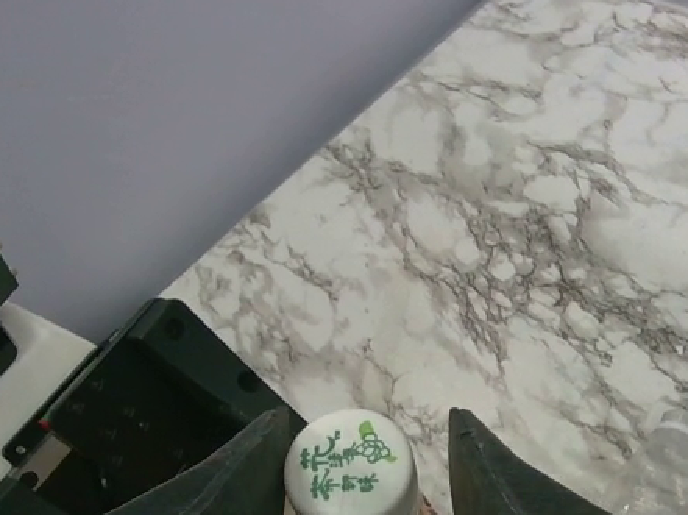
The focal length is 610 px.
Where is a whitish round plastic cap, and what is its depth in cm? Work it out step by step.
Pixel: (351, 489)
Edge pixels: (289, 498), (415, 473)
Apparent span = √((415 − 289)² + (498 − 473)²) = 128 px
True span ≈ 2.7 cm
Depth = focal length × true span / apparent span = 610 × 2.7 / 128 = 12.9 cm
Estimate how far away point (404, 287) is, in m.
0.617
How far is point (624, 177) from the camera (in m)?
0.590
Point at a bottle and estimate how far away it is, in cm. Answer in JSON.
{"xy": [657, 495], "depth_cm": 46.0}
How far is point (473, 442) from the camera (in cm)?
11.6
